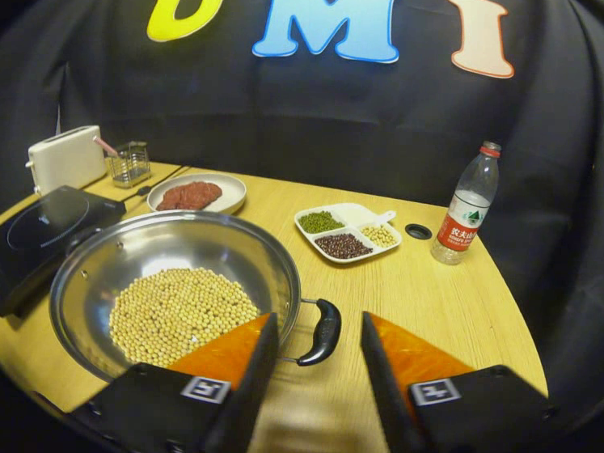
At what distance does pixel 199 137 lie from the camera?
678 mm

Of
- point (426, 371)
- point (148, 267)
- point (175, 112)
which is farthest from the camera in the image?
point (175, 112)

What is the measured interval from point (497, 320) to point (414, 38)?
2.159 ft

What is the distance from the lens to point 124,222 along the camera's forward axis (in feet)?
0.972

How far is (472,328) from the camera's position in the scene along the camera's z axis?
0.262 m

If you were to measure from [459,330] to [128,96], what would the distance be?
1.067 m

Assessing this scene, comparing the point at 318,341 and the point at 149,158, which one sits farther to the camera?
the point at 149,158

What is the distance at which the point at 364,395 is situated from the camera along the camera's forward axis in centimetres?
19.6

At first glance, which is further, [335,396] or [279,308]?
[279,308]

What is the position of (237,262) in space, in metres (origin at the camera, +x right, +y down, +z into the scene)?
(-0.082, 0.052, 0.322)

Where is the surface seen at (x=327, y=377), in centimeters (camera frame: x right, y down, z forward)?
(2.2, 17.0, 21.8)

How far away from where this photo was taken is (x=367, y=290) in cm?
33.7

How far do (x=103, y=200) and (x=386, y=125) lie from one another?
629mm

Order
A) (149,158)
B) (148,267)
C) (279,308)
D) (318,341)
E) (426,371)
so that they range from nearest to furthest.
(426,371) → (318,341) → (279,308) → (148,267) → (149,158)

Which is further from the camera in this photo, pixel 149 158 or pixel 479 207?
pixel 149 158

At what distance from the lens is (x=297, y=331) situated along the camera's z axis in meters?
0.274

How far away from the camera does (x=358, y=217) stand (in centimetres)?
49.2

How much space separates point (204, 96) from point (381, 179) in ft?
1.799

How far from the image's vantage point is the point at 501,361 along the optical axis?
205mm

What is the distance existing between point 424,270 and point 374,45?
0.552 metres

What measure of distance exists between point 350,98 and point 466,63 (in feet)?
1.024

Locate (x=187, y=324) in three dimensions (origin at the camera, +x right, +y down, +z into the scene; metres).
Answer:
(-0.126, 0.123, 0.249)

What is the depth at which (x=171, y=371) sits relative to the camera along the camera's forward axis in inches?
3.06
